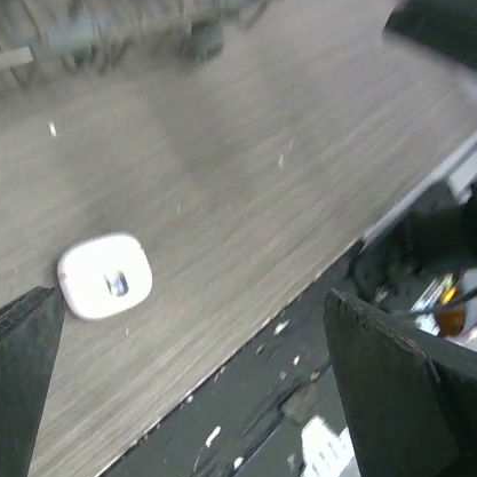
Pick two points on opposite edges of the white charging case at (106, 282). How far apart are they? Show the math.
Real span: about 4.5 cm
Endpoints: (92, 239), (117, 313)
Span in pixels = sqrt((117 - 92)^2 + (313 - 239)^2) = 78 px
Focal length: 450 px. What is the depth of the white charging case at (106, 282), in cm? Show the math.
Distance = focal length * real span / span in pixels = 450 * 4.5 / 78 = 26.0 cm
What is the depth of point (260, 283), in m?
0.338
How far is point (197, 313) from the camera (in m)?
0.306
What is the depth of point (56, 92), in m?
0.286
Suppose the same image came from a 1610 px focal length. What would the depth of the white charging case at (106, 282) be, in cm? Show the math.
Distance = focal length * real span / span in pixels = 1610 * 4.5 / 78 = 92.9 cm
